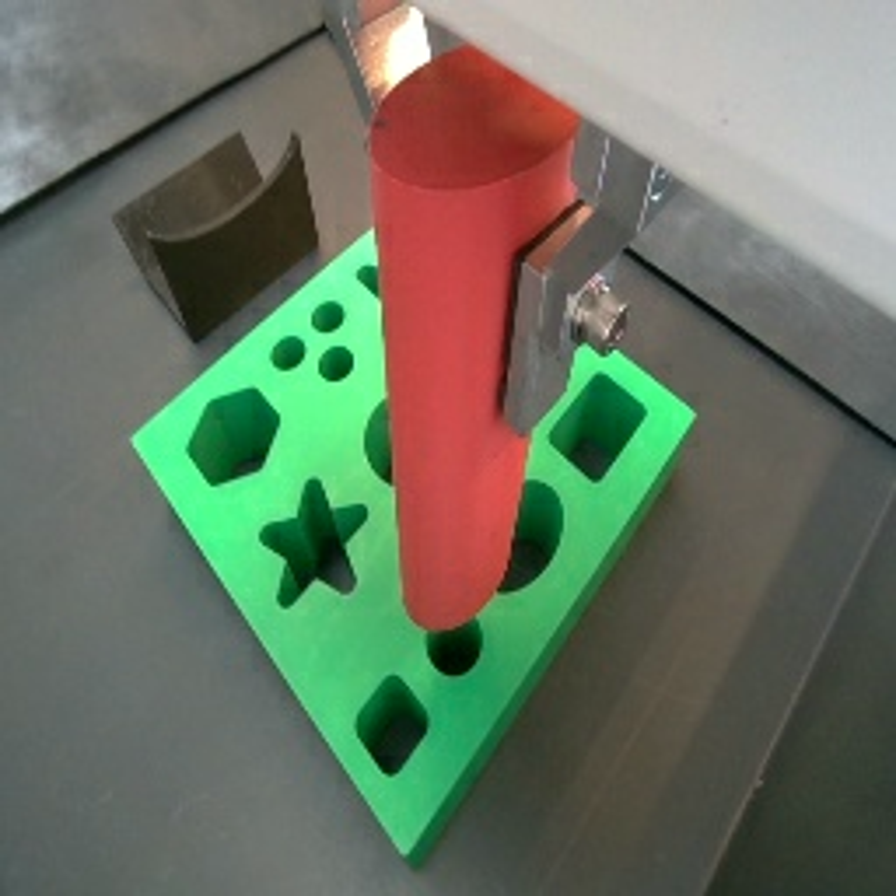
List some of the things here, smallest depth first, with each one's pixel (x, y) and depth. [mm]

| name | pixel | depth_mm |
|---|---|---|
| green shape sorting board | [278, 460] | 303 |
| black curved holder | [211, 236] | 383 |

